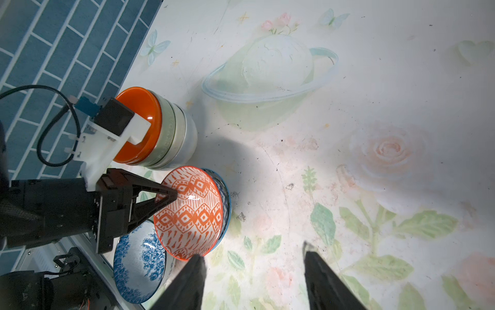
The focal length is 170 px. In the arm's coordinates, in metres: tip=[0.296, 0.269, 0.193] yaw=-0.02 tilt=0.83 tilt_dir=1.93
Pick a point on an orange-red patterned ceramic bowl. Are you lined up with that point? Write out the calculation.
Orange-red patterned ceramic bowl: pixel (192, 211)
Where the gripper would land if lowered vertically: (295, 232)
Gap right in the picture: about -0.145 m
Gap up in the picture: about 0.026 m
Picture right, in the arm's axes = (cos(yaw), sin(yaw)) = (cos(-0.02), sin(-0.02)) = (1.000, -0.020)
Picture up, in the arm's axes = (-sin(yaw), cos(yaw)) = (0.020, 1.000)
Move = gap right * picture right + gap up * picture up = -0.145 * (1.000, -0.020) + 0.026 * (0.020, 1.000) = (-0.144, 0.029) m
Target = tip + move = (0.296, 0.269) + (-0.144, 0.029) = (0.152, 0.298) m
Length of the move = sqrt((-0.144)^2 + 0.029^2) = 0.147 m
Lined up (within 0.02 m)? 0.147 >= 0.02, so no
